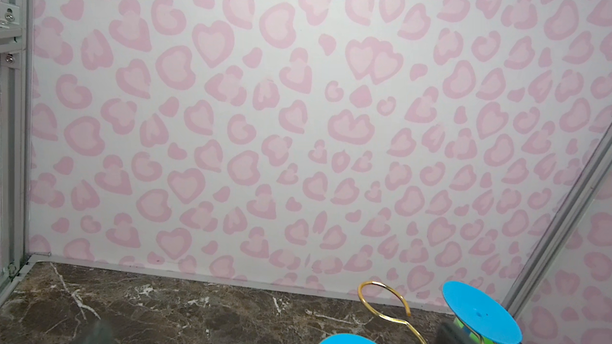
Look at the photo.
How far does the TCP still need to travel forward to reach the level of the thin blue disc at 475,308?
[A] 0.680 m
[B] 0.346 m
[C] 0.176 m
[C]
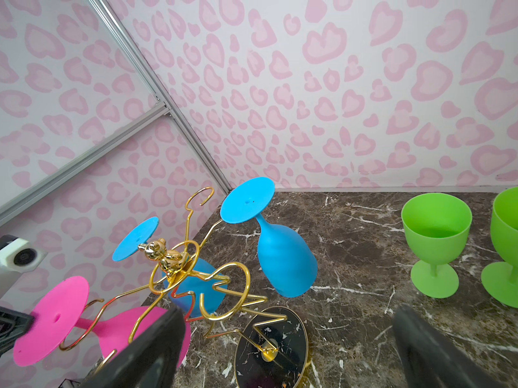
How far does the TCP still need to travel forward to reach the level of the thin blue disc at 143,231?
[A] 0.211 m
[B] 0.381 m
[A]
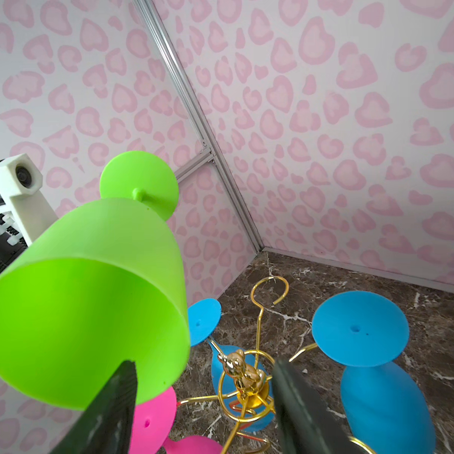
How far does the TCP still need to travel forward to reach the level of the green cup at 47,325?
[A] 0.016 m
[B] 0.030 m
[B]
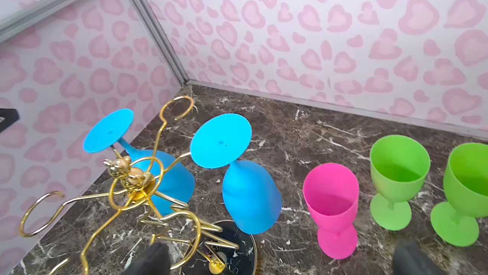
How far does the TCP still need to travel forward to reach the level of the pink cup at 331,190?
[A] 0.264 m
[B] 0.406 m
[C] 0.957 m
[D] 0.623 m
[A]
